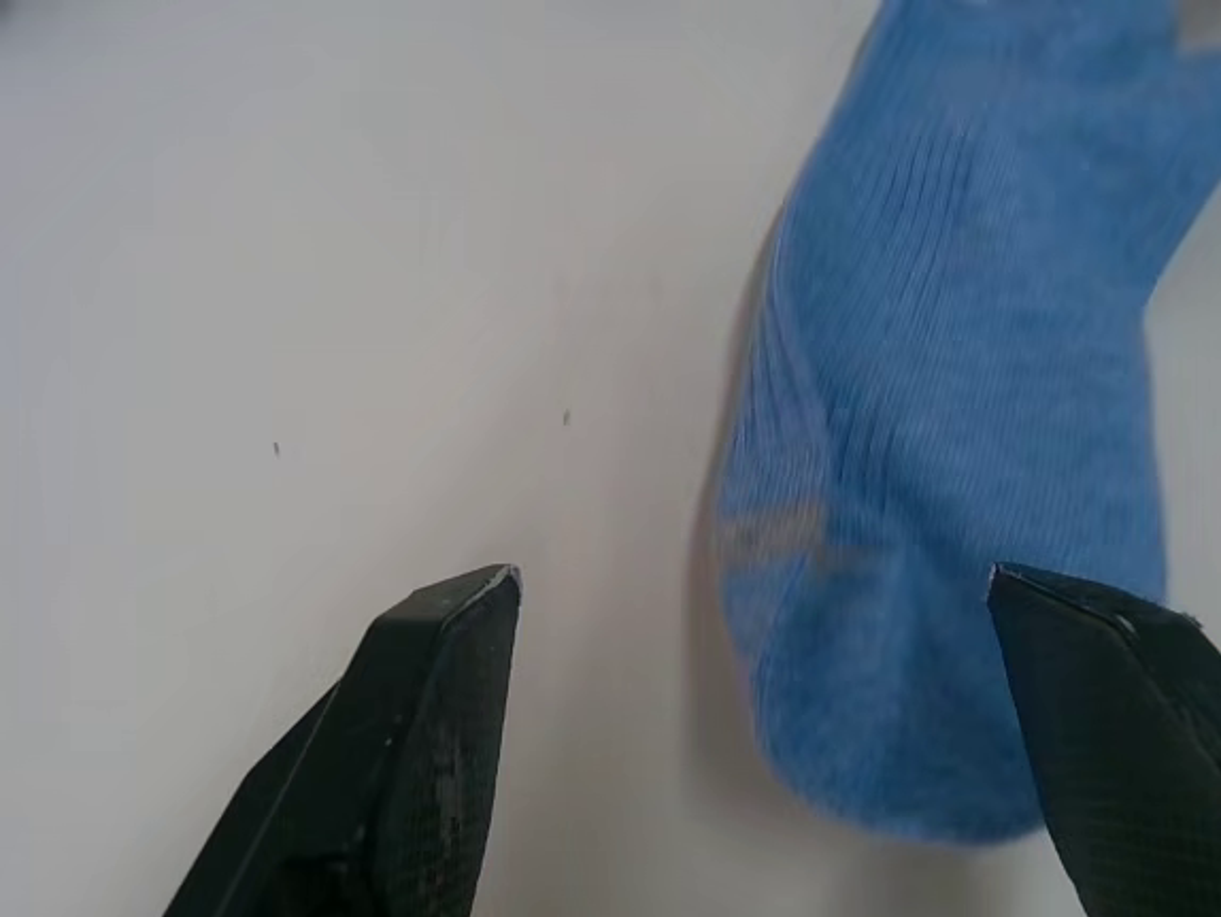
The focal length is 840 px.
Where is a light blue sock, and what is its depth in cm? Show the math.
Position in the image: (1017, 158)
Endpoints: (755, 346), (1152, 448)
Apparent size = √((1152 - 755)² + (448 - 346)²) = 410 px
True size ≈ 6.6 cm
Depth = focal length × true size / apparent size = 840 × 6.6 / 410 = 13.5 cm
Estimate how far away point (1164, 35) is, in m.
0.168
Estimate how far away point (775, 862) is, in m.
0.103
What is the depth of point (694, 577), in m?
0.121
